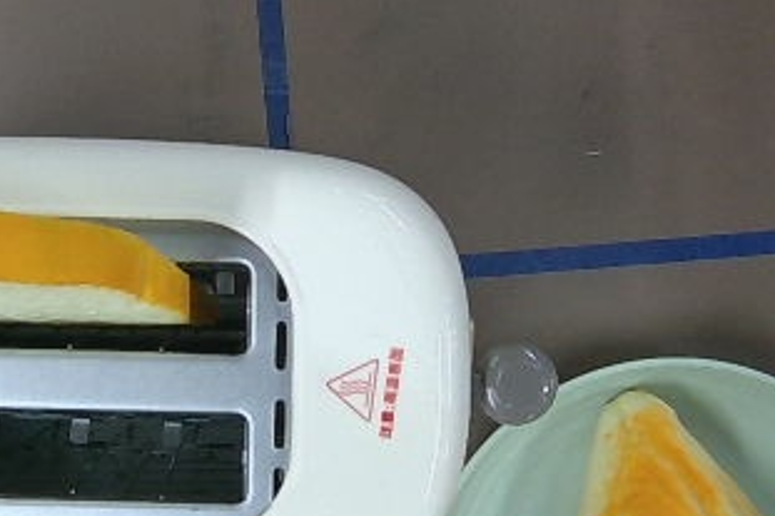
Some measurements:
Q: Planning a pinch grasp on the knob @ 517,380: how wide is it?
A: 23 millimeters.
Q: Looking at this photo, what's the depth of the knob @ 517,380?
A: 337 millimeters.
